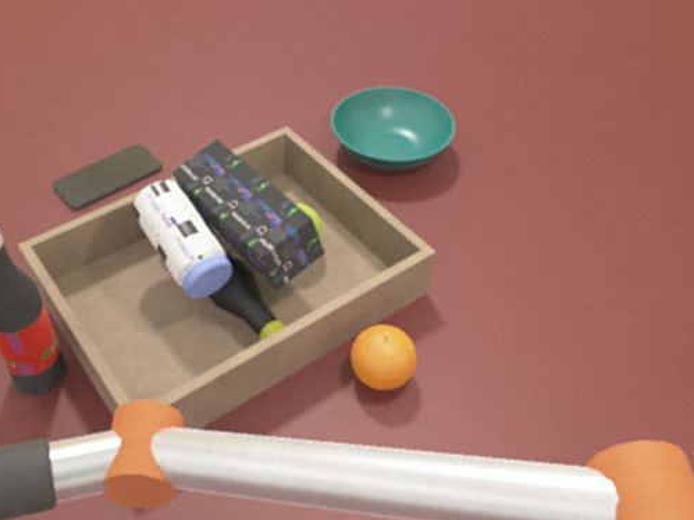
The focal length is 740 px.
The picture puts the jar at (182,239) at a depth of 81.3 cm.
The picture puts the phone at (106,175) at a depth of 104.4 cm.
The picture puts the bowl at (392,127) at a depth of 116.0 cm.
The picture puts the box at (249,213) at a depth of 83.3 cm.
The picture puts pixel (128,394) at a depth of 80.7 cm.
